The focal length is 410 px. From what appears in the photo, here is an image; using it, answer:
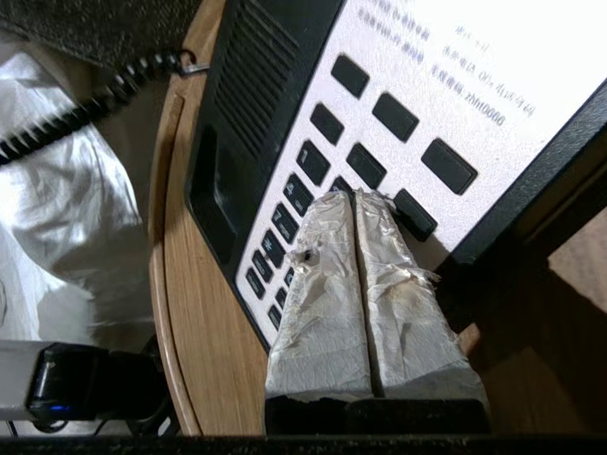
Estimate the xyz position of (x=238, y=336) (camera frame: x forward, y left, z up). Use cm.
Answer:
(27.1, 4.4, -7.2)

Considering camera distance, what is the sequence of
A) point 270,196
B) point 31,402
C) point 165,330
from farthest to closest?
point 31,402 > point 165,330 > point 270,196

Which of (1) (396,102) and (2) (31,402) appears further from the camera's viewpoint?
(2) (31,402)

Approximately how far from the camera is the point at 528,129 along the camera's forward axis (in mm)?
89

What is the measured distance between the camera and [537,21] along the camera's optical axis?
0.086 m

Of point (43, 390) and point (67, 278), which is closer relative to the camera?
point (43, 390)

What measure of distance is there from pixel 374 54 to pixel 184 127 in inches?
9.04

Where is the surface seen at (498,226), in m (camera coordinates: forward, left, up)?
(0.097, -0.047, 0.000)

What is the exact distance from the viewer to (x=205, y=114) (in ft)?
0.699

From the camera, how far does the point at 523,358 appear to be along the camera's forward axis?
138 millimetres

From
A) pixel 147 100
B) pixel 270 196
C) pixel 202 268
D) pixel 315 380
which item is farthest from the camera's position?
pixel 147 100

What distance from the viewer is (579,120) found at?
8.1 centimetres

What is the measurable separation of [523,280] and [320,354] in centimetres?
9.4

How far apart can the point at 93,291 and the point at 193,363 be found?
1.002 ft

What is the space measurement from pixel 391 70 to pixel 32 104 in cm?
42.6

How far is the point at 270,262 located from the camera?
7.06 inches

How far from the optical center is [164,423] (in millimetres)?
540

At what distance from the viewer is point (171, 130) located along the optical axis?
12.87 inches

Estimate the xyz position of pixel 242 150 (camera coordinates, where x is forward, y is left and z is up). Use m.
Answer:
(0.189, 0.028, 0.035)

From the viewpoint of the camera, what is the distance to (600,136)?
7.9 cm

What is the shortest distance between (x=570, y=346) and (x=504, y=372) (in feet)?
0.084

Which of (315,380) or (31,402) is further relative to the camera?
(31,402)
